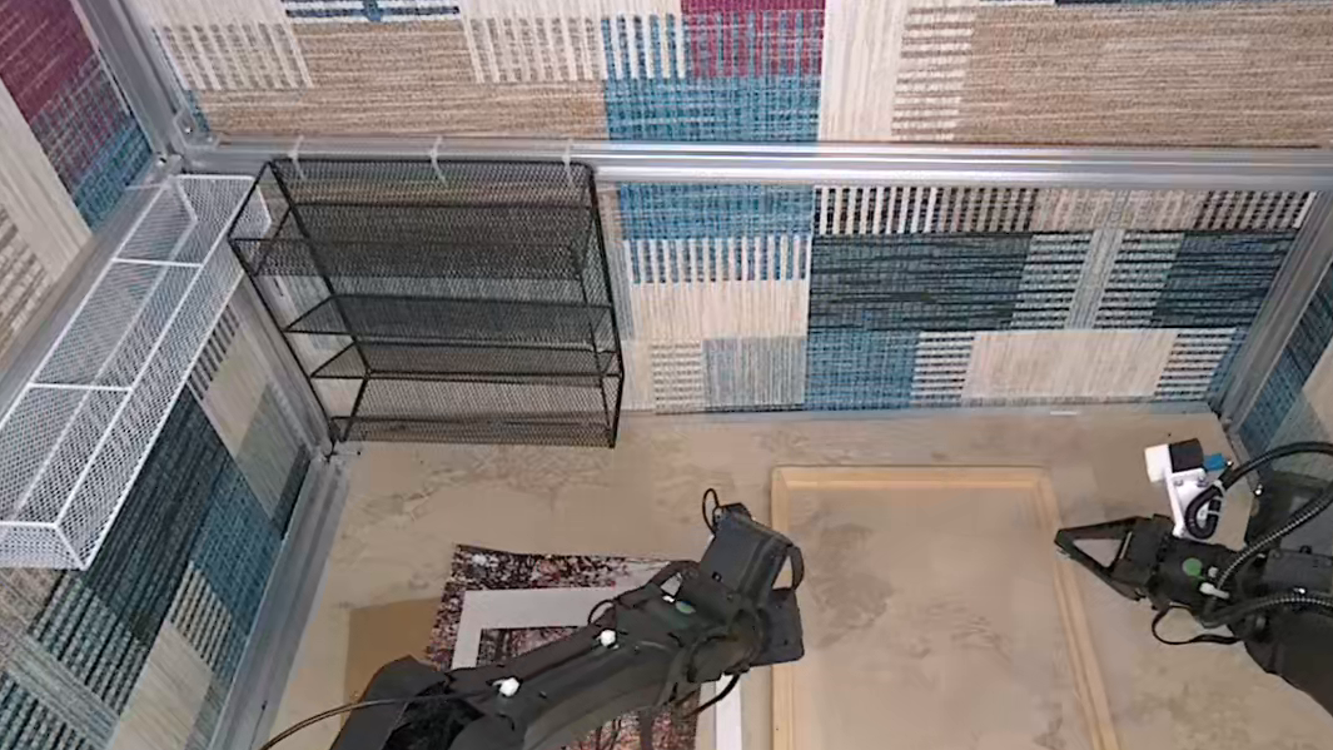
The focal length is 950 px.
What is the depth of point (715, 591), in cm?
73.4
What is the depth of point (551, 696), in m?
0.549
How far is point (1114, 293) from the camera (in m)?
1.153
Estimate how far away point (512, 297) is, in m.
1.126
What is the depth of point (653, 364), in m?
1.214
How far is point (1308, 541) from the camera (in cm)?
72.5
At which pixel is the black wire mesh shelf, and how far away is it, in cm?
(429, 302), 112.7 cm
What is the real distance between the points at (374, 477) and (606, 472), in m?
0.291
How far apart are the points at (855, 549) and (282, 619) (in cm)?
65.9
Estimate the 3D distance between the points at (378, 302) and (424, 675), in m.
0.736
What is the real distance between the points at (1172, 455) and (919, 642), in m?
0.326
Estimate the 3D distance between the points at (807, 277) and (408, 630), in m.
0.607
